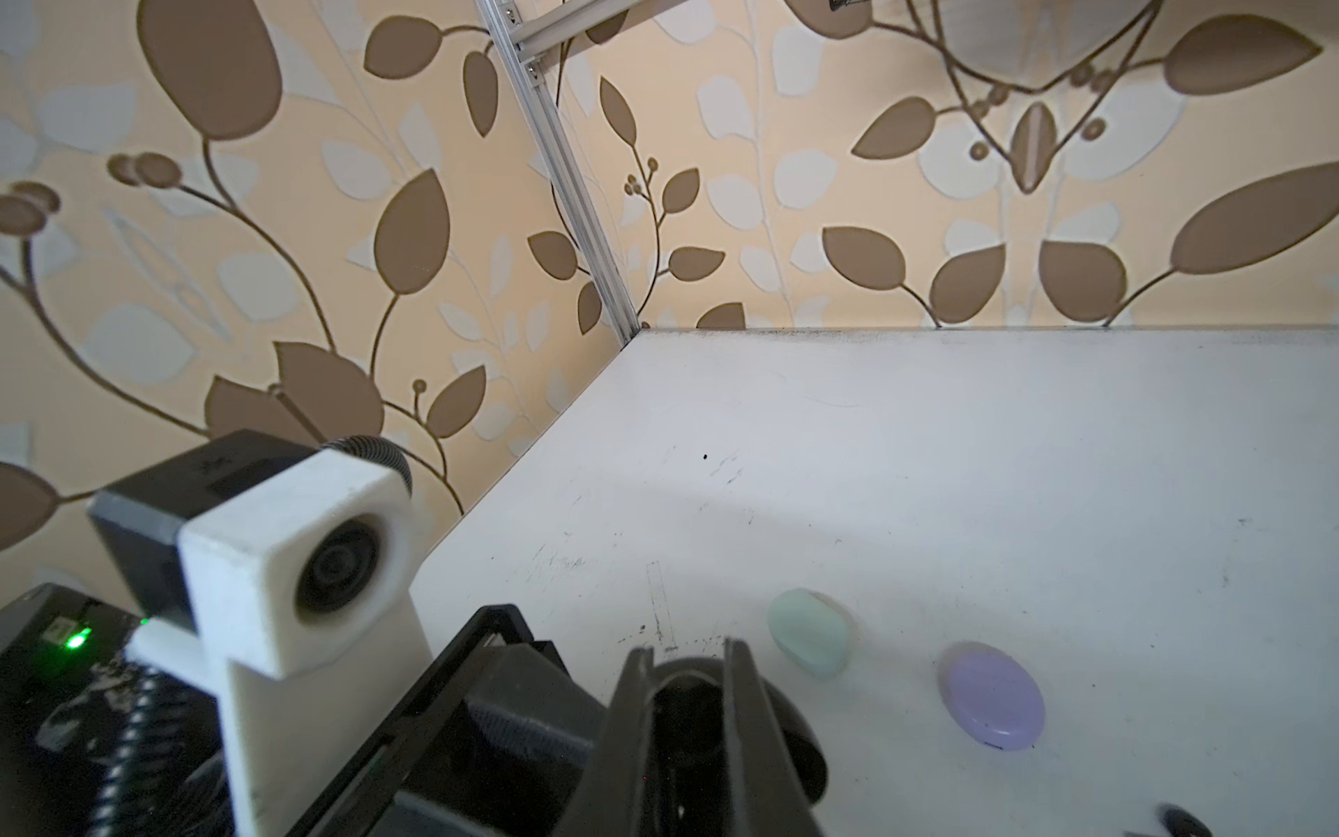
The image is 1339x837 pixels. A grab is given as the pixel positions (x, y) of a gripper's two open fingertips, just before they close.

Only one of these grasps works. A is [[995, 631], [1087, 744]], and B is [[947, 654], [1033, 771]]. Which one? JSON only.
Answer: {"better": "B", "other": "slips"}

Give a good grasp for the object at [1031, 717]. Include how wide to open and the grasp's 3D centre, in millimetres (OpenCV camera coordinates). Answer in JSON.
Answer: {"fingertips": [[927, 677], [1068, 735]], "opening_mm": 70, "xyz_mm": [181, 166, 278]}

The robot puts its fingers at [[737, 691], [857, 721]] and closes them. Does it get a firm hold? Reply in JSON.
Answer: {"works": false, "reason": "misses"}

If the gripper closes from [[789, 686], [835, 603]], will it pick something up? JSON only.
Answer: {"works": true}

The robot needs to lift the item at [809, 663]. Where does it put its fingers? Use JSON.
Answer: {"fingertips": [[762, 612], [865, 673]]}

